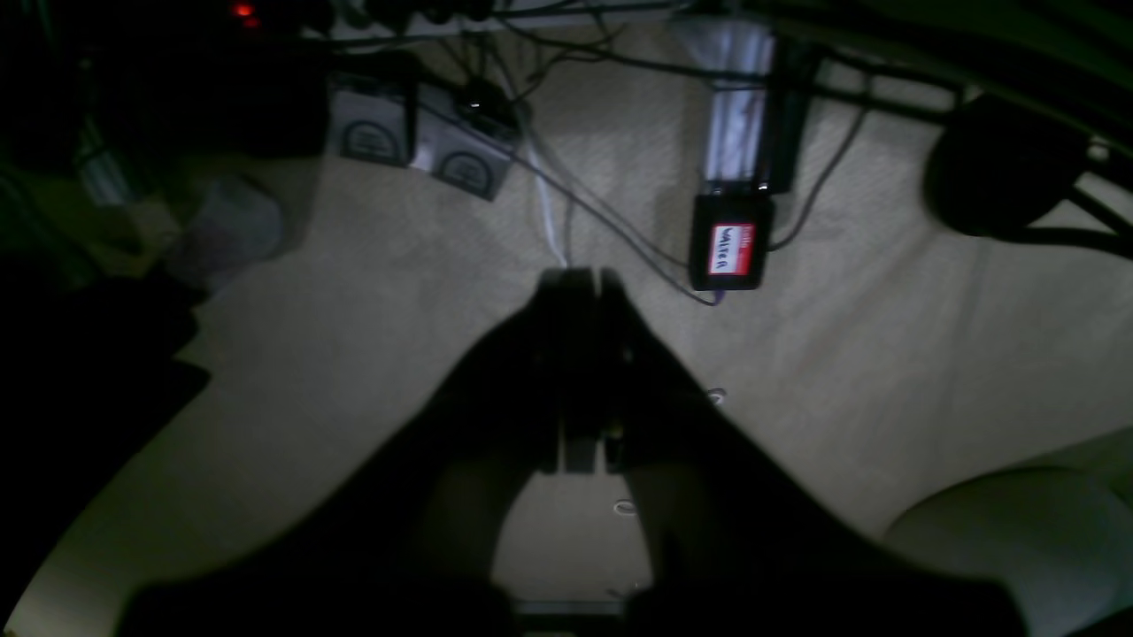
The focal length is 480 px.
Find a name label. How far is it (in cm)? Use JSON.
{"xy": [730, 253], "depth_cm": 60.0}
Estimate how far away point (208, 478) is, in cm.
106.3
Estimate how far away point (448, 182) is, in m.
0.616
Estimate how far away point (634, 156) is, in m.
0.612
